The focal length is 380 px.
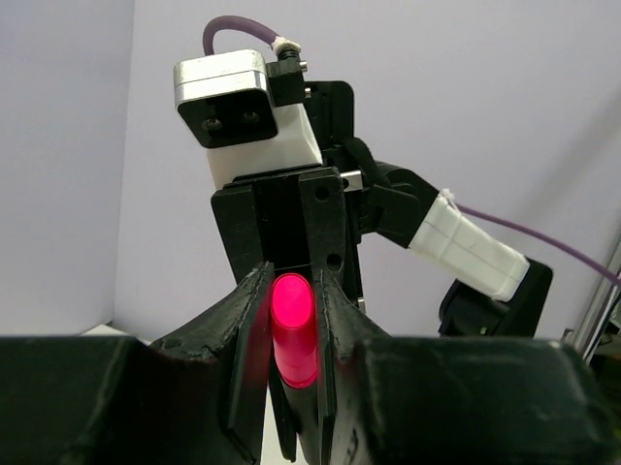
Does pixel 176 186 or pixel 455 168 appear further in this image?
pixel 176 186

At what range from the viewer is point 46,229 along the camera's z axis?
72.9cm

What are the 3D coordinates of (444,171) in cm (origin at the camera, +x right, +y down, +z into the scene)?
(23.8, -11.3, 67.3)

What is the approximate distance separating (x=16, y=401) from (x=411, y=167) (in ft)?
2.303

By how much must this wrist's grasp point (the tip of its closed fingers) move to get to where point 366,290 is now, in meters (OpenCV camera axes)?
(0.121, 0.095, 0.637)

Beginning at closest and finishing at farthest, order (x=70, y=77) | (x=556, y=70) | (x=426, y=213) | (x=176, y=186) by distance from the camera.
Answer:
(x=426, y=213) < (x=556, y=70) < (x=70, y=77) < (x=176, y=186)

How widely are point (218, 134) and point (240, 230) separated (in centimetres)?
4.7

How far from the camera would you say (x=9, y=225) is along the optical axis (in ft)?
2.155

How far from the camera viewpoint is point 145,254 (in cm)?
92.3

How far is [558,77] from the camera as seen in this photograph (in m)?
0.593

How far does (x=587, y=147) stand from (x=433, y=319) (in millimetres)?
398

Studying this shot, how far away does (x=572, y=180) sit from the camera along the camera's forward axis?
62.2 cm

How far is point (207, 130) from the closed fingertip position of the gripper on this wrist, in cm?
8.6

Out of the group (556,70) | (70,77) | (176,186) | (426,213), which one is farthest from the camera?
(176,186)

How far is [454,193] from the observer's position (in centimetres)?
67.8

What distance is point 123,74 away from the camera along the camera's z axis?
79.1 cm

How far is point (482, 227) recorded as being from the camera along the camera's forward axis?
0.688m

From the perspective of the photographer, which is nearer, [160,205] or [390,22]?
[390,22]

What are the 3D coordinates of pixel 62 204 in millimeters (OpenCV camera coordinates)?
(-491, -62, 748)

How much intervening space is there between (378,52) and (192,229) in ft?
1.750

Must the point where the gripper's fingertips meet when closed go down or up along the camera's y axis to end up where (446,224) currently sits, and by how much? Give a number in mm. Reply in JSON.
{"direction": "up", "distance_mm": 27}

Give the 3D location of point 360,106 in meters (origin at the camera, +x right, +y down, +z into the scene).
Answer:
(0.090, -0.234, 0.685)

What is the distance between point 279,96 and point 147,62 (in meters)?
0.761

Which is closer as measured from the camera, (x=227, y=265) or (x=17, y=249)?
(x=17, y=249)

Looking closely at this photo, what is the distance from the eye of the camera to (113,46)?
29.33 inches

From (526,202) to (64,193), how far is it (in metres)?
0.861

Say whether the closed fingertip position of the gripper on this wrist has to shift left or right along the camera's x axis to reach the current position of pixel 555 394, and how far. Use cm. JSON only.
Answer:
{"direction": "right", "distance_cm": 2.8}
